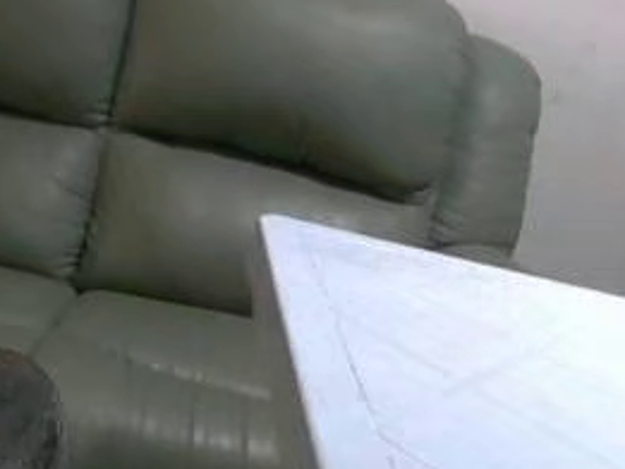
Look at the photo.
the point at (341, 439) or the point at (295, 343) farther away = The point at (295, 343)
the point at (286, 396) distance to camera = 48.6 cm
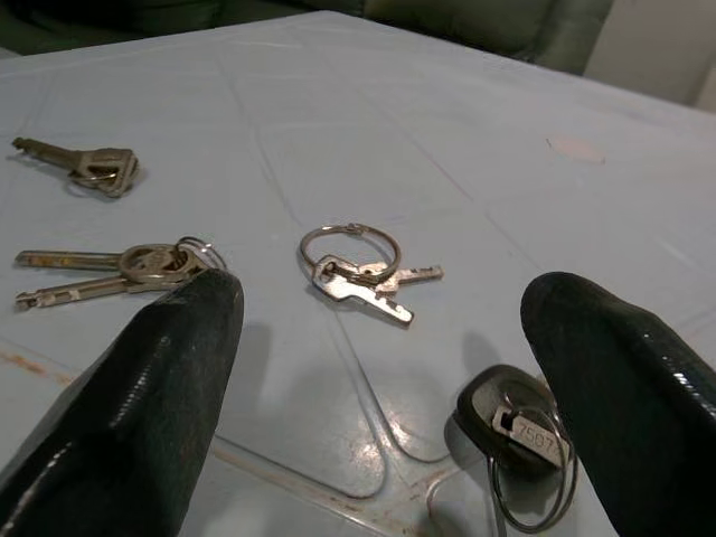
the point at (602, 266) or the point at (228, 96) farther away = The point at (228, 96)
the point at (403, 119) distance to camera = 34.6 cm
